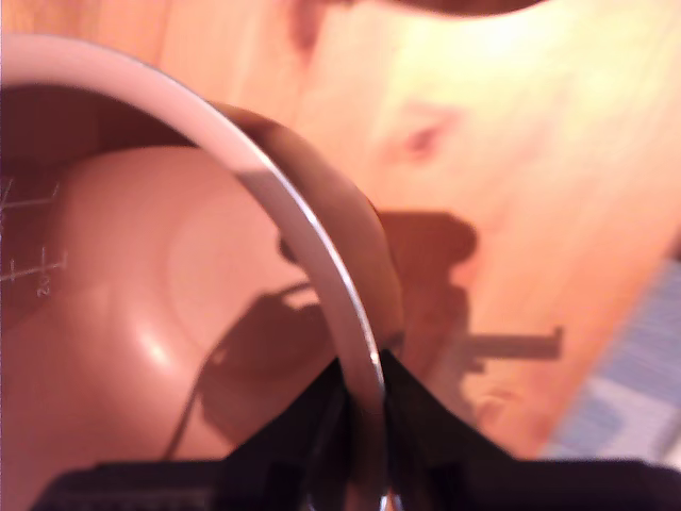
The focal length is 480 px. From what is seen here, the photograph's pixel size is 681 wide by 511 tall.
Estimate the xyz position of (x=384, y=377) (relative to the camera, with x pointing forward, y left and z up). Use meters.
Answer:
(0.112, -0.009, -0.029)

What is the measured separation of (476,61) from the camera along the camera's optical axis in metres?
0.281

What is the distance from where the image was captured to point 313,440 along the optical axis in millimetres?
86

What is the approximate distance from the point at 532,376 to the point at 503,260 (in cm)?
8.2

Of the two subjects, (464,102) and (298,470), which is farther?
(464,102)

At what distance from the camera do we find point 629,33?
0.853 ft

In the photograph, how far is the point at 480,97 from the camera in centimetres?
28.6

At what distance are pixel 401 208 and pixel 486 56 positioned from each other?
10.1 centimetres

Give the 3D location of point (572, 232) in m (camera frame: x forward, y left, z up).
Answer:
(0.294, -0.139, 0.013)

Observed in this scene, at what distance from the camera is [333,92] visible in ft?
1.000

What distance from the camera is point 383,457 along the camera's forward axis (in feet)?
0.364

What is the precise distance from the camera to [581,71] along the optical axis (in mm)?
270

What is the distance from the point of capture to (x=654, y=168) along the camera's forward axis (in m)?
0.275

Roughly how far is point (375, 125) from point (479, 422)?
0.216 m

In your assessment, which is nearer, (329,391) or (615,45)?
(329,391)

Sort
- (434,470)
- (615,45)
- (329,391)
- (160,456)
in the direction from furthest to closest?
(615,45)
(160,456)
(329,391)
(434,470)

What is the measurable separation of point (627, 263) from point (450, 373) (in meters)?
0.131

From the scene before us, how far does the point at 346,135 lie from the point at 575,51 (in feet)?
0.453

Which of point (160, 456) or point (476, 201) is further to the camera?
point (476, 201)

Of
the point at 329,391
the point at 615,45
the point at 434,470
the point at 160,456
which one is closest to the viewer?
the point at 434,470

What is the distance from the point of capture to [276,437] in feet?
0.286

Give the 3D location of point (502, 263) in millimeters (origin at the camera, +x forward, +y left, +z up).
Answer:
(309, -102, -6)

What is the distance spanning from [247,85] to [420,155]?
0.401 ft
